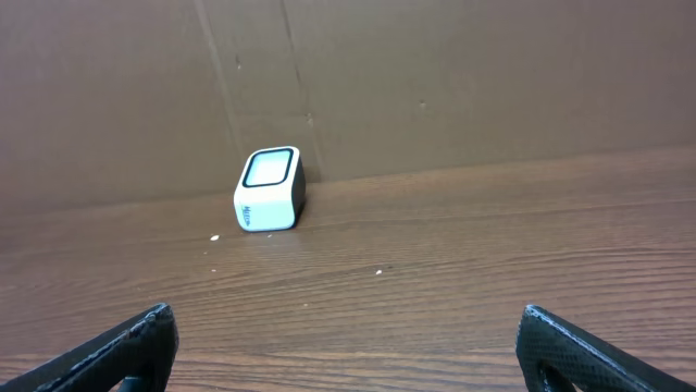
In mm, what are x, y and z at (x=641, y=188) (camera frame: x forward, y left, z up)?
(449, -381, 7)

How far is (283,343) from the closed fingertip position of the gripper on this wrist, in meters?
0.262

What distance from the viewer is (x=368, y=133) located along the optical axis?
23.91 inches

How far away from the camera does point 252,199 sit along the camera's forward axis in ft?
1.665

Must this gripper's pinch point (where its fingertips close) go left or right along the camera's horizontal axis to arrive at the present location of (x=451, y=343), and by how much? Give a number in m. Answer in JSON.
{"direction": "right", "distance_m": 0.090}

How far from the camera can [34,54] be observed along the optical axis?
2.111 feet

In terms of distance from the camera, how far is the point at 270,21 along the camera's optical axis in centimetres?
55.6

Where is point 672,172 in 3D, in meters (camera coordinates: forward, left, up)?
(0.470, -0.441, 0.029)

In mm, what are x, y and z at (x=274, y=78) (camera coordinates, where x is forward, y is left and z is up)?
(593, 118, 194)

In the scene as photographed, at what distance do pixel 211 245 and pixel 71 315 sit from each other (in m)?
0.180

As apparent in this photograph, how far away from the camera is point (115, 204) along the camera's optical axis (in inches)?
29.54

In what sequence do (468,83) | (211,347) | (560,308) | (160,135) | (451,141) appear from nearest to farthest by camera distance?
(560,308), (211,347), (468,83), (451,141), (160,135)

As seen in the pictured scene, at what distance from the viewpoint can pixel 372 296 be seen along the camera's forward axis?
364 millimetres

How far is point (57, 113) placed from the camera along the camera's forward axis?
689 mm

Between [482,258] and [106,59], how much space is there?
2.292 feet

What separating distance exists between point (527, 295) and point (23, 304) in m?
0.618

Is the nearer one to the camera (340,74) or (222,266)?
(222,266)

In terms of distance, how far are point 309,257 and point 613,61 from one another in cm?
51.5

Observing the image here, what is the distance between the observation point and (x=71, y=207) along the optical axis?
0.781 meters

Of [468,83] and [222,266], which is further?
[468,83]

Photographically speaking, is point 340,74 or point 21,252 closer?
point 340,74

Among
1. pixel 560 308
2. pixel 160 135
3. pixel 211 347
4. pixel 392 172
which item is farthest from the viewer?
pixel 160 135

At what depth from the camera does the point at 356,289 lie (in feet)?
1.241

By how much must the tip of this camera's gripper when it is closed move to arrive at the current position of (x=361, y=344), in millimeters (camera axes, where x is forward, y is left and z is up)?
(216, -15, -98)

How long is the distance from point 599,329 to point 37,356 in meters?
0.543

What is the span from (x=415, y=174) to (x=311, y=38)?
280 mm

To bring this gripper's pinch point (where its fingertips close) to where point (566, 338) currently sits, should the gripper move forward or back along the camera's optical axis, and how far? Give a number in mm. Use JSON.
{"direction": "back", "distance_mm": 21}
